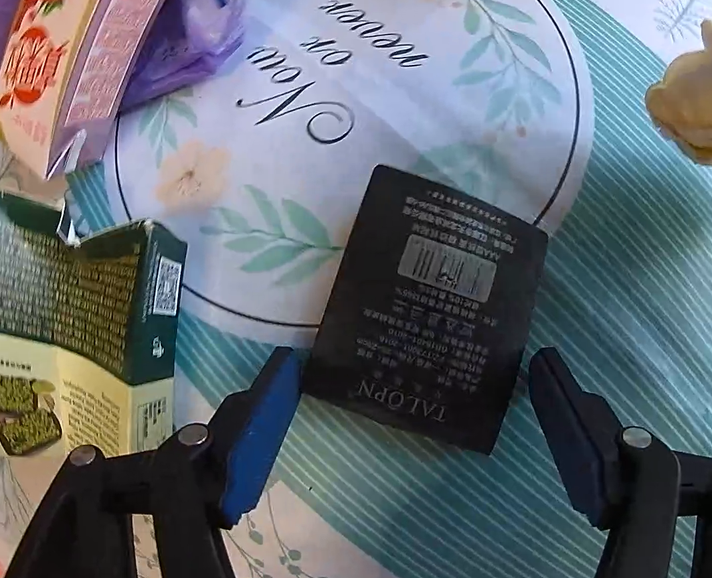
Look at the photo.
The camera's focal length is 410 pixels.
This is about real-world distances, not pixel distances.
Kindly provide the distance between the point at 226,480 and the point at 641,180. Answer in a sentence.

I'd say 0.145 m.

Camera distance of the point at 172,399? Answer in a sentence.

It's roughly 0.122 m from the lens.

Not the pixel distance, the real one: how far is the point at 273,138 from the point at 368,488? Tell me briefly.

Somewhere around 0.114 m.

What's the depth to the point at 360,458? Tell me briefly.

0.115 m from the camera.

